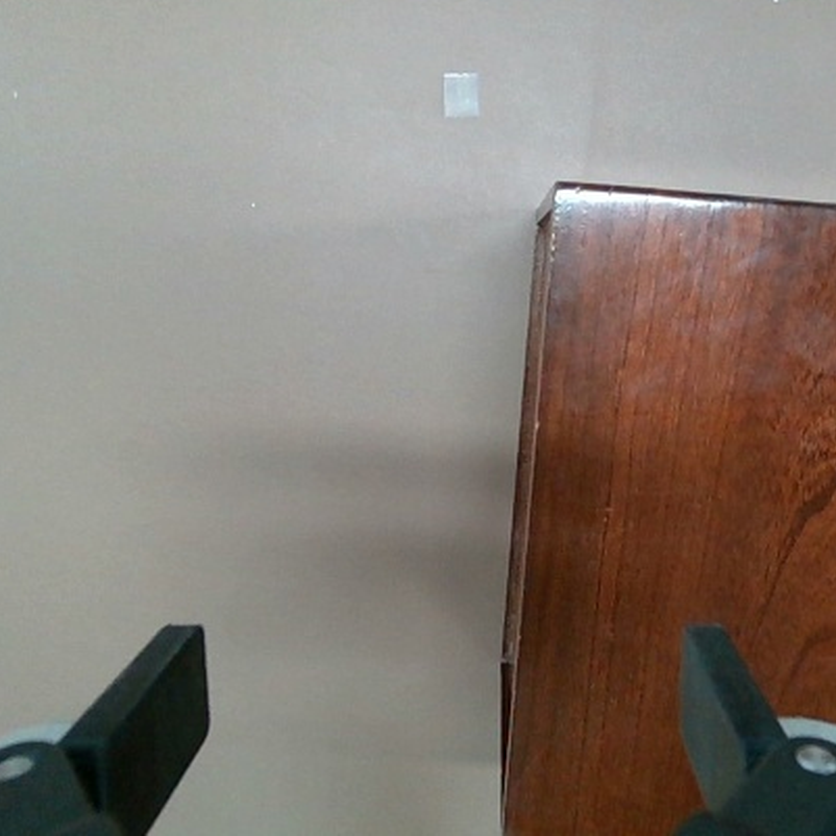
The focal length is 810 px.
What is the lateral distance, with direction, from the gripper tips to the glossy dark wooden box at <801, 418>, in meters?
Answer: right: 0.154 meters
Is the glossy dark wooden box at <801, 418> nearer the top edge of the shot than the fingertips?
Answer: yes
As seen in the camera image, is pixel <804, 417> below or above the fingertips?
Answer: above
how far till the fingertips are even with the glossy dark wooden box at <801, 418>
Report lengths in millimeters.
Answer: 216 millimeters
